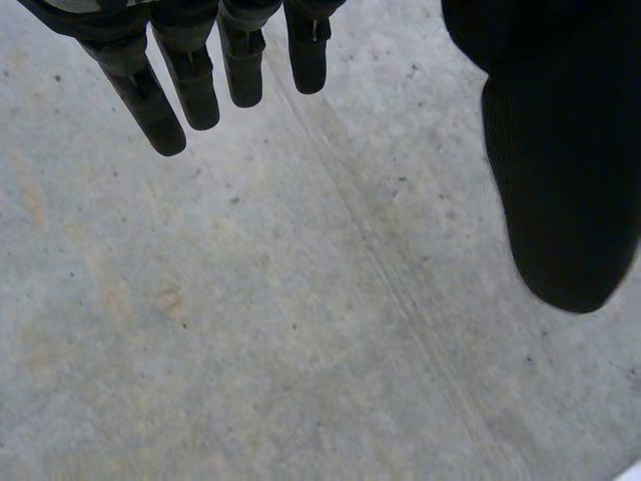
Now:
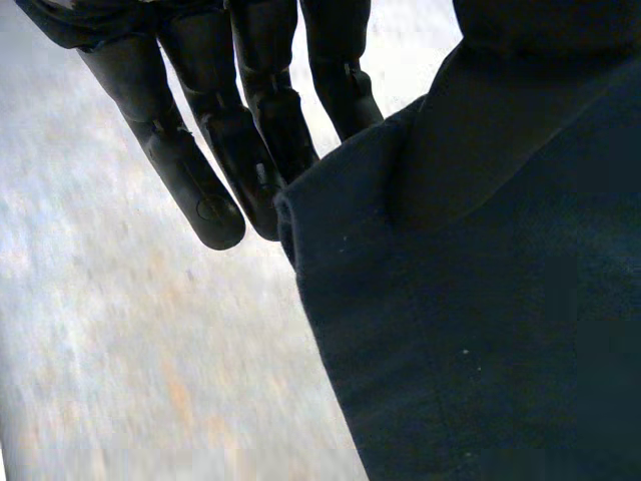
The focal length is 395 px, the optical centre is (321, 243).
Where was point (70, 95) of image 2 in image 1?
out of view
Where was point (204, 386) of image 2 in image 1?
[66, 192]
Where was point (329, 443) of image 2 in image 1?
[203, 253]
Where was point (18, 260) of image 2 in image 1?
out of view
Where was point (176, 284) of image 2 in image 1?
[39, 85]
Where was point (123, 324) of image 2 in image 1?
out of view
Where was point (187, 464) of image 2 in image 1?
[40, 268]
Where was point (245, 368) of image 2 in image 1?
[116, 176]
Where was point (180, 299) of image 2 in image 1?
[43, 101]
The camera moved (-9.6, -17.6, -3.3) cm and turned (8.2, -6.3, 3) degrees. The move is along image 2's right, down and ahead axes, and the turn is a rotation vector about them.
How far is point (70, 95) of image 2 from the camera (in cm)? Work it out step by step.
Same point in image 1: out of view, so can't triangulate
Depth by eye ~ 76.5 cm
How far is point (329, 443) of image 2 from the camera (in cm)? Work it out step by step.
Same point in image 1: (203, 253)
Lens distortion: small
With the camera's turn undone = (203, 253) rotated by (-8.2, 6.3, -3) degrees = (250, 314)
Shift in y = 314 - 443 = -129 px
Pixels from centre = 314 - 243 = 71 px
Depth = (focal length * move down - pixels from centre * move ahead) / shift = (395 * (-17.6) - 71 * (-3.3)) / (-129) = (-6952 - (-234.3)) / (-129) = -6717.7 / (-129) = 52.1 cm
